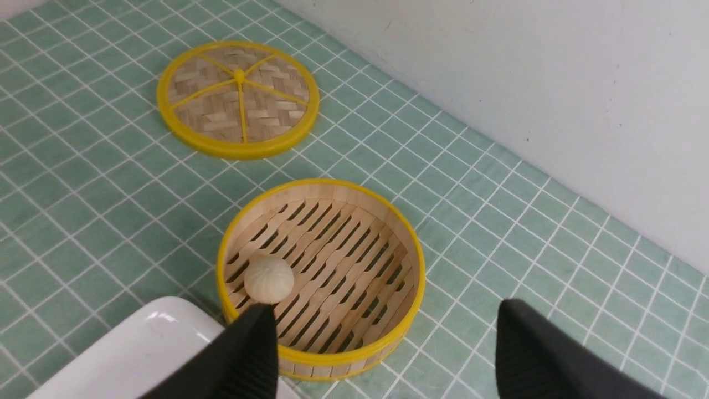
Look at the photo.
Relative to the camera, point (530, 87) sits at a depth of 66.5 centimetres.
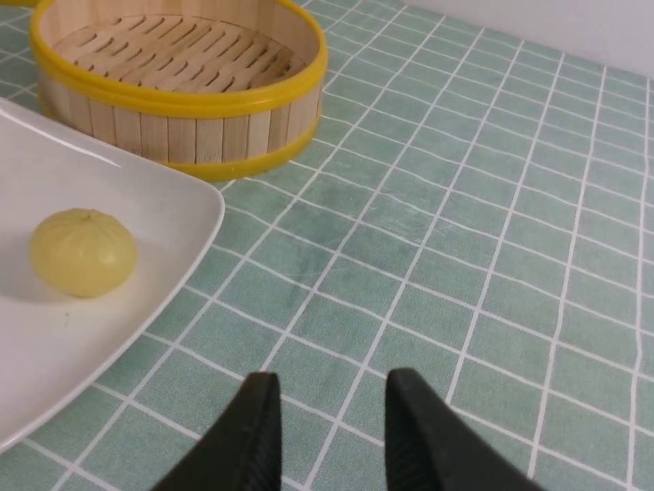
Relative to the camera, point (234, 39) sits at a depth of 56.1 centimetres.
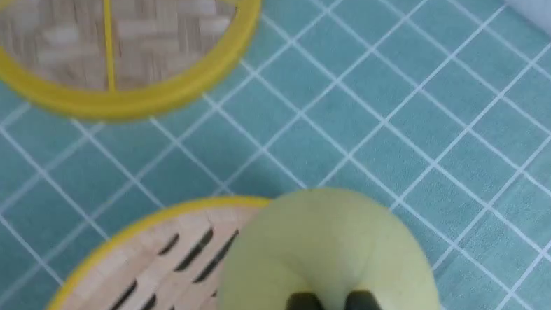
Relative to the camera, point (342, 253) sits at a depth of 11.9 centimetres.
